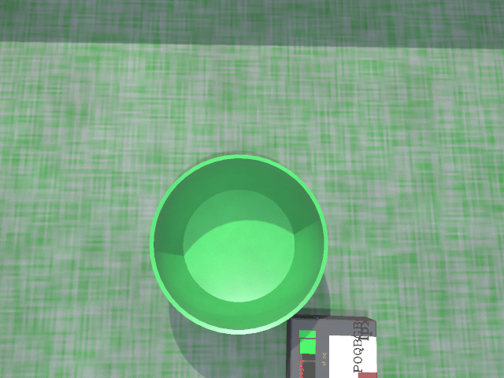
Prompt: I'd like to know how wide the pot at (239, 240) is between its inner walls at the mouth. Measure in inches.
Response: 4.0 inches

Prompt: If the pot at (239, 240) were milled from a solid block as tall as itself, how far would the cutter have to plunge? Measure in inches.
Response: 1.6 inches

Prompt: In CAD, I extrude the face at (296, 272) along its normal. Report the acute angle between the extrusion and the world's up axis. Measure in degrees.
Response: 65°

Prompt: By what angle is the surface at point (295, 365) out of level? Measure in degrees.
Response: 2°

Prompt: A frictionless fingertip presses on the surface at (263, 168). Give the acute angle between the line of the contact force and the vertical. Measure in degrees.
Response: 80°

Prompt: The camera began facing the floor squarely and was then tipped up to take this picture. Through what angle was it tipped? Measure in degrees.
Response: 11°

